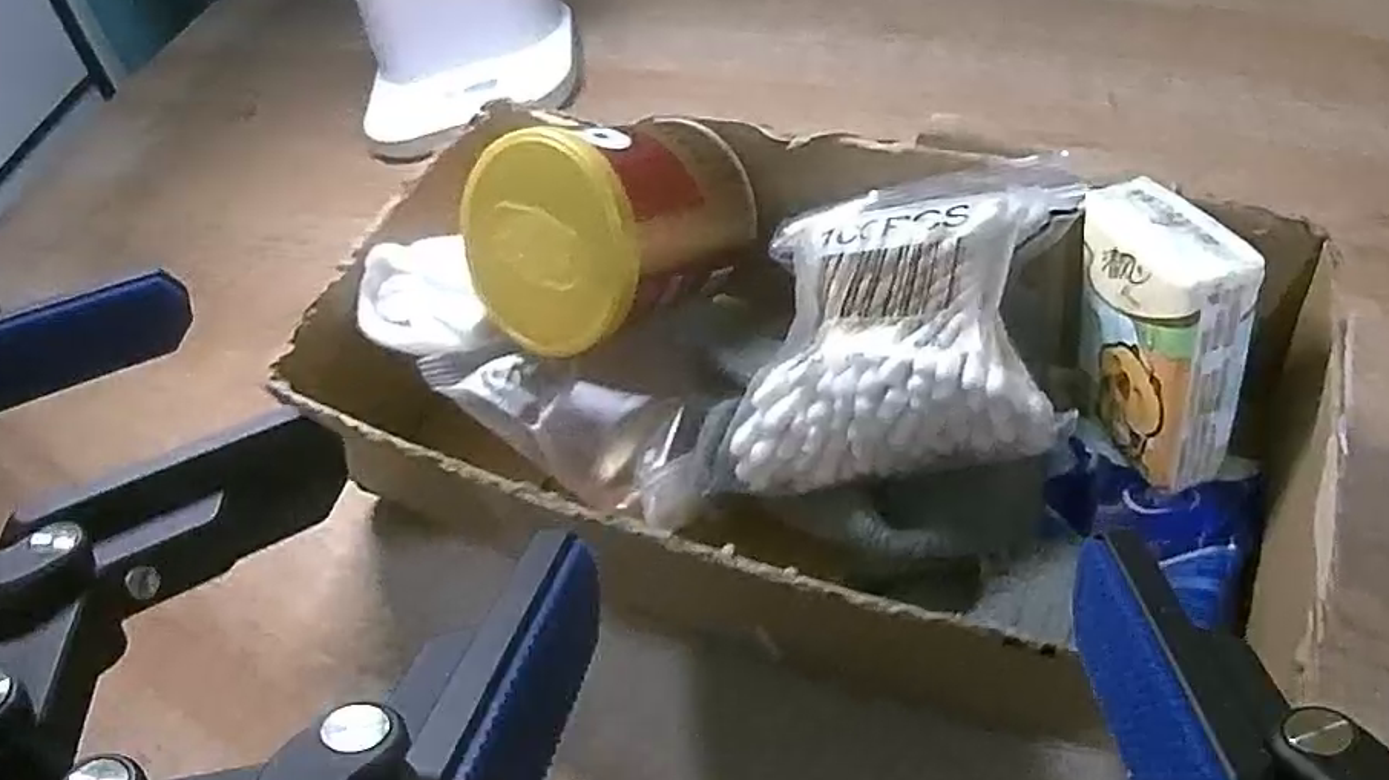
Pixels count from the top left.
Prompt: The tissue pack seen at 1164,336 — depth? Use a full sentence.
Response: In this image, the depth of the tissue pack seen at 1164,336 is roughly 19.8 centimeters.

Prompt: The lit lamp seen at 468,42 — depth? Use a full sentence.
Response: In this image, the depth of the lit lamp seen at 468,42 is roughly 40.1 centimeters.

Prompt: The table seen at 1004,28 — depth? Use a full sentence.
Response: In this image, the depth of the table seen at 1004,28 is roughly 41.0 centimeters.

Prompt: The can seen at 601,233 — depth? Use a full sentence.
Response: In this image, the depth of the can seen at 601,233 is roughly 21.3 centimeters.

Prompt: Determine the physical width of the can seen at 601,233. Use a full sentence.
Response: Side to side, the width of the can seen at 601,233 is about 5.2 centimeters.

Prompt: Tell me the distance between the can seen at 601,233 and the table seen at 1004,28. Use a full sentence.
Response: The distance separating the can seen at 601,233 and the table seen at 1004,28 is roughly 25.9 centimeters.

